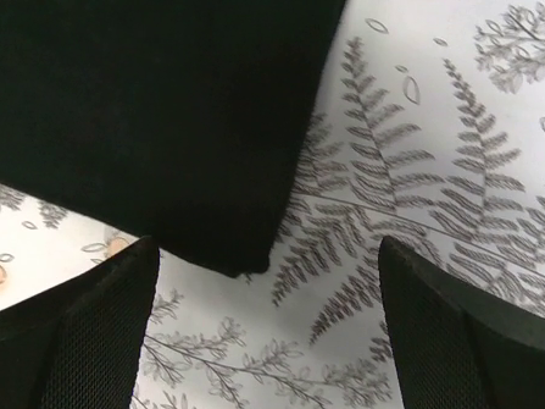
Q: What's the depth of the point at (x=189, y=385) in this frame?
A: I'd say 184mm.
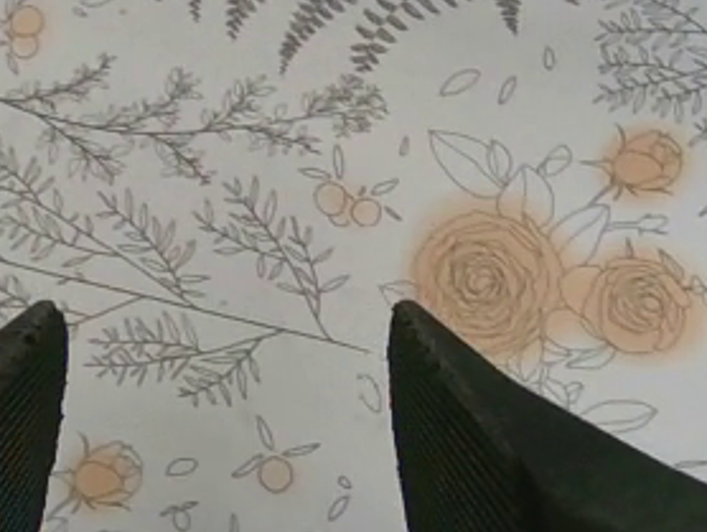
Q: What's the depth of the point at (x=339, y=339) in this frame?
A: I'd say 279mm.
